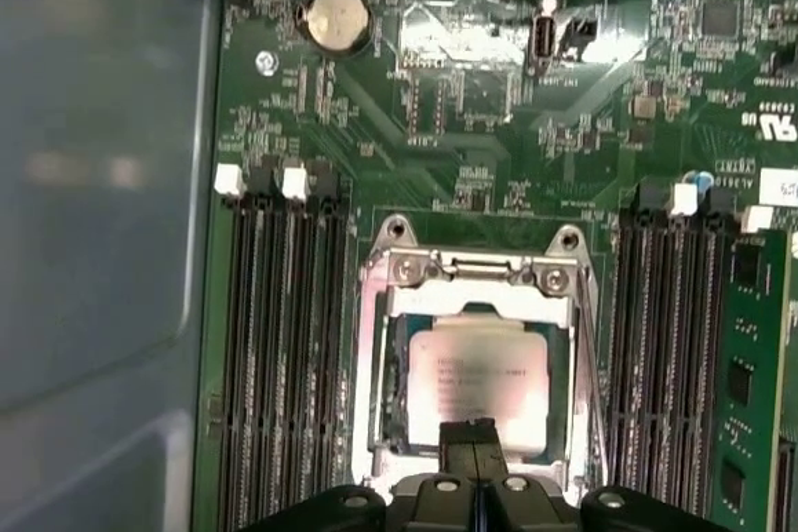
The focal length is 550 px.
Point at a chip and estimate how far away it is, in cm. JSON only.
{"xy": [718, 13], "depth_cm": 17.5}
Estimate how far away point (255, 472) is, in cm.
17.8
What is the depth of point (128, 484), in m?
0.152
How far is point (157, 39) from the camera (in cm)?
15.0
